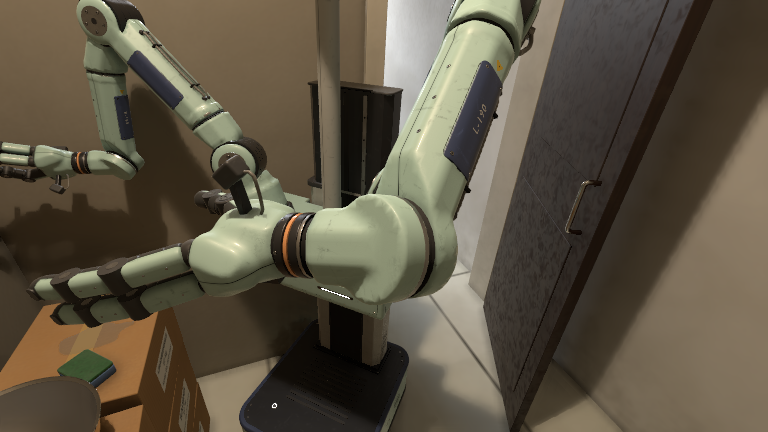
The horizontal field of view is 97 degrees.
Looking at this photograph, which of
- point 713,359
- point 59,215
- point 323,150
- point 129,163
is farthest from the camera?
point 713,359

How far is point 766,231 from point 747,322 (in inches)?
11.31

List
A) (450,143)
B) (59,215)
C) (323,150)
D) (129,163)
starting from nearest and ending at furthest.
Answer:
1. (450,143)
2. (323,150)
3. (129,163)
4. (59,215)

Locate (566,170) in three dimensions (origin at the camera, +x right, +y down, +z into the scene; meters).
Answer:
(0.613, -0.153, 1.137)

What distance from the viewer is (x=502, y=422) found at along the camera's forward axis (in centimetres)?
146.2

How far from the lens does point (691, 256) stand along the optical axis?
1.136m

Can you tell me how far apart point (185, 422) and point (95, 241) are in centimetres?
65.8

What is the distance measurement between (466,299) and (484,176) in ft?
2.535

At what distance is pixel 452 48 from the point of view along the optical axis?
1.078 feet

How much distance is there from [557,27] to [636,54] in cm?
67.8

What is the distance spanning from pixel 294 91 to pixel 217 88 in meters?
0.233

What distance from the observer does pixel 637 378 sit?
136.5 centimetres

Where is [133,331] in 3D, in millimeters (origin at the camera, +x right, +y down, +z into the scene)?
(-665, 307, 899)

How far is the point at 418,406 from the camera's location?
1.503 metres

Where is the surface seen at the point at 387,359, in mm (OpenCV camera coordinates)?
(15, 595, 1403)

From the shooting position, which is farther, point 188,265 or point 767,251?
point 767,251

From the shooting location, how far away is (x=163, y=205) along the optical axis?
1.149 m

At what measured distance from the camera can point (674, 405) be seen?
1.251m

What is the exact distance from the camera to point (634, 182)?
1271 mm

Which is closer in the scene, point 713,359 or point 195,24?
point 195,24

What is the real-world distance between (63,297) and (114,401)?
0.657 meters

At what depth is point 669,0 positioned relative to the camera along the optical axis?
734 mm

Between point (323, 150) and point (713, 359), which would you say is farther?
point (713, 359)
